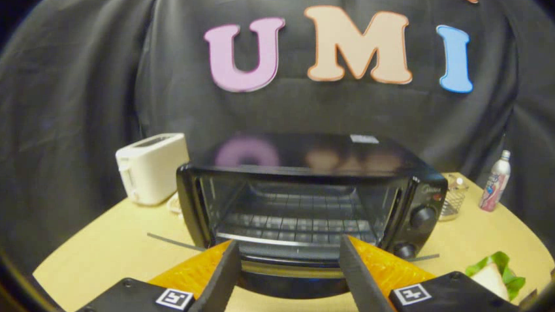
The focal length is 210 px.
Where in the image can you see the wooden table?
(98, 256)

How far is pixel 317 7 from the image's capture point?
0.552 meters

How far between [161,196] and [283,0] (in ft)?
2.704

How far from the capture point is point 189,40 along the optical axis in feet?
2.229

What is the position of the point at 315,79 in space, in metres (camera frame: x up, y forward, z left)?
(0.286, 0.652, -0.119)

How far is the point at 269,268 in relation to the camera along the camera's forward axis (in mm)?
274

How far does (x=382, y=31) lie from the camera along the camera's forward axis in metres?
0.539

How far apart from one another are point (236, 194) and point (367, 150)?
236mm

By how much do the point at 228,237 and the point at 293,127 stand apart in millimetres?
522

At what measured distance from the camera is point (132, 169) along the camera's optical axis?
17.59 inches

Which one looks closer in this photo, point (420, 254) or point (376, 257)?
point (376, 257)

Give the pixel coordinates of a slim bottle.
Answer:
(495, 181)

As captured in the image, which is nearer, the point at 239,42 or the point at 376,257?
the point at 376,257

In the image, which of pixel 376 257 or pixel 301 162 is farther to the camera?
pixel 301 162

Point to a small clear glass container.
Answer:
(451, 194)

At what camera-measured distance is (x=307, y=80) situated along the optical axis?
0.661m

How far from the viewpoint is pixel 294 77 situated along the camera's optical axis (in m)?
0.666

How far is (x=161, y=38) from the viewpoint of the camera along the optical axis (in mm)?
683

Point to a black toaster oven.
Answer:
(307, 204)

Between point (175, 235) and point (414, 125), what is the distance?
2.641ft

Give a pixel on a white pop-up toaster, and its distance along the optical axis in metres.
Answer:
(151, 168), 0.476 metres

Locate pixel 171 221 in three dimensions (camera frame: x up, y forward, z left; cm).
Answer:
(-16.7, 42.1, 24.2)
